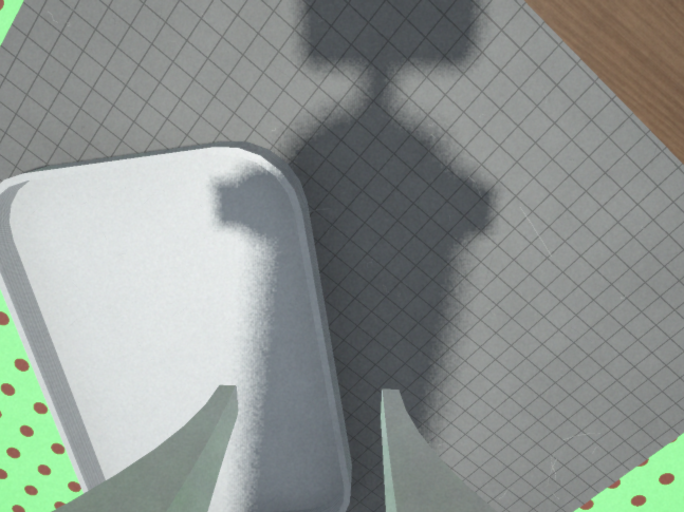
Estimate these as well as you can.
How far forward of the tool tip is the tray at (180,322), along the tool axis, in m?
About 0.220 m.
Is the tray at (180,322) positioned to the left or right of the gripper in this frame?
Left.
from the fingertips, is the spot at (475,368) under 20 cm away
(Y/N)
N.
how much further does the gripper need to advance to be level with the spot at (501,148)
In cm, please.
About 21.0 cm.
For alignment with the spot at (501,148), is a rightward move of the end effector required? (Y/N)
Y.
